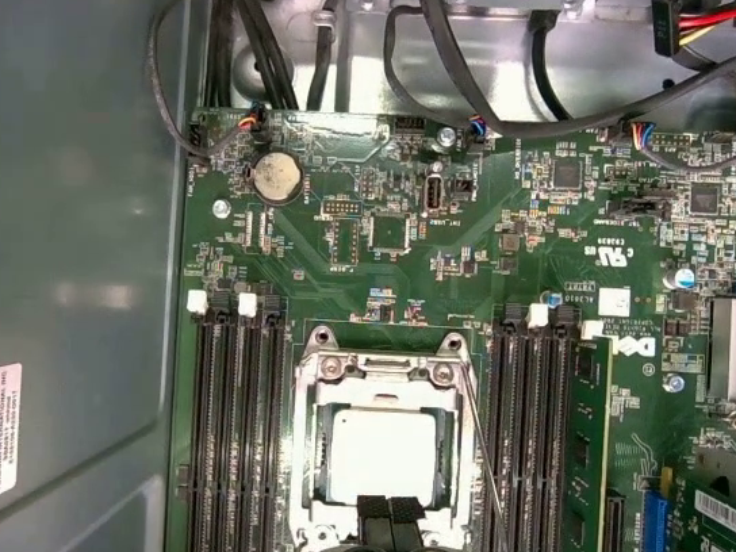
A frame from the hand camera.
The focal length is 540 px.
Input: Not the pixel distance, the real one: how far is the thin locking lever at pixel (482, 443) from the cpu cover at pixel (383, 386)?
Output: ~48 millimetres
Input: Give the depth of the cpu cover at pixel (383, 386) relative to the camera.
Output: ~219 millimetres
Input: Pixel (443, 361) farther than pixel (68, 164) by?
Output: ~78 millimetres
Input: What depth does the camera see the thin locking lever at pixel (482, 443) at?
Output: ~222 millimetres
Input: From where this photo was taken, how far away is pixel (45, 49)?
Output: ~131 millimetres
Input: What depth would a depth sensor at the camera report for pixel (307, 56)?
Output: ~250 millimetres
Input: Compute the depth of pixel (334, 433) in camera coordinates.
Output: ~216 millimetres
